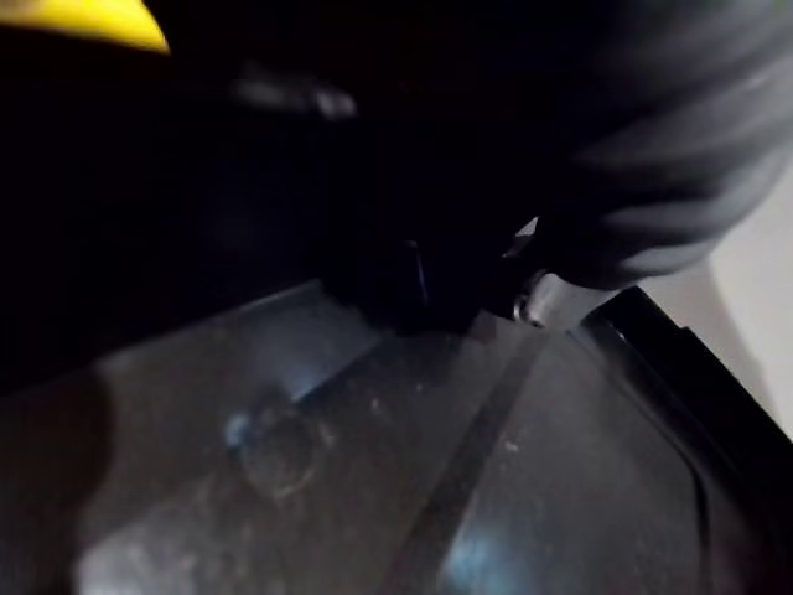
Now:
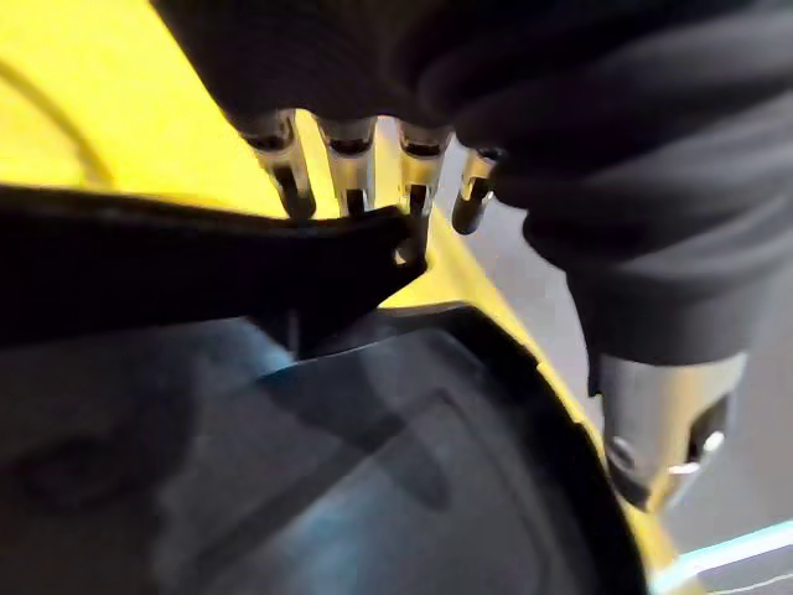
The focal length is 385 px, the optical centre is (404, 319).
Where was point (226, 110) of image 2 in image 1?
moved
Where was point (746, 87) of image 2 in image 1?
on the gripper
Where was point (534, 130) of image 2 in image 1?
on the gripper
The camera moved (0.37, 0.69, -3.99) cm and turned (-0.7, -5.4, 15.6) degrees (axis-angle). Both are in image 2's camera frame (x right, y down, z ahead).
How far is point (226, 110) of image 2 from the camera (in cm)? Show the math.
Match in image 1: it moved, so can't triangulate
Estimated depth ~ 8.4 cm
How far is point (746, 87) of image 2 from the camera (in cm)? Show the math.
Match in image 1: it moves with the camera, so can't triangulate
Estimated depth ~ 4.4 cm
